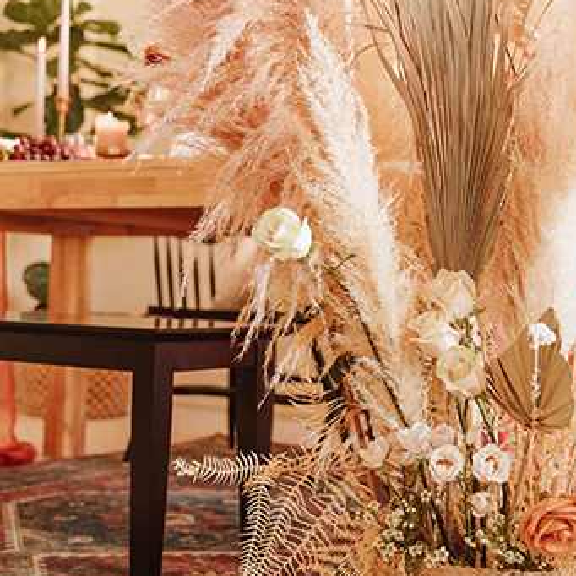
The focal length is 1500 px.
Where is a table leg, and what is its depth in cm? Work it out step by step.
Position in the image: (66, 377)
Opposite edges: (63, 456), (71, 235)
Size in pixels = √((71 − 63)² + (456 − 235)²) = 221 px
True size ≈ 49.7 cm
Depth = focal length × true size / size in pixels = 1500 × 49.7 / 221 = 337.3 cm
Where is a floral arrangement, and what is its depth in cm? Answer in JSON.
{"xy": [451, 179], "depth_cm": 178.6}
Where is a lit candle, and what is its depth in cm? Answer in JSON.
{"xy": [65, 46], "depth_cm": 306.8}
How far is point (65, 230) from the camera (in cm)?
335.7
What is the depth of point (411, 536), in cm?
179.2
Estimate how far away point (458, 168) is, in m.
1.783
